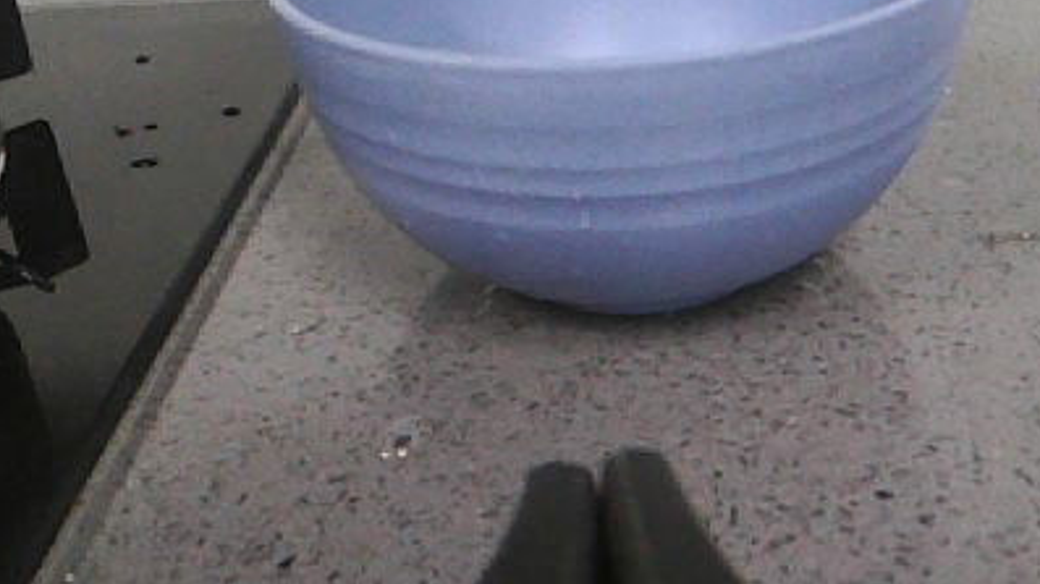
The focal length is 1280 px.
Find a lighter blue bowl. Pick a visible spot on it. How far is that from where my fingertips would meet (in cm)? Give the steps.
Where the fingertips would meet: at (615, 551), depth ≈ 11.7 cm
Lighter blue bowl: at (624, 85), depth ≈ 21.0 cm
Forward = object depth − fingertip depth = 21.0 − 11.7 = 9.3 cm
Right of the fingertips ≈ 0.2 cm
Down from the fingertips ≈ -5.1 cm
Total distance = √(forward² + right² + down²) = √(9.3² + 0.2² + (-5.1)²) = 10.6 cm
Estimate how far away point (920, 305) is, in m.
0.275
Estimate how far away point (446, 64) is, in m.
0.215
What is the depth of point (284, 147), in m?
0.367
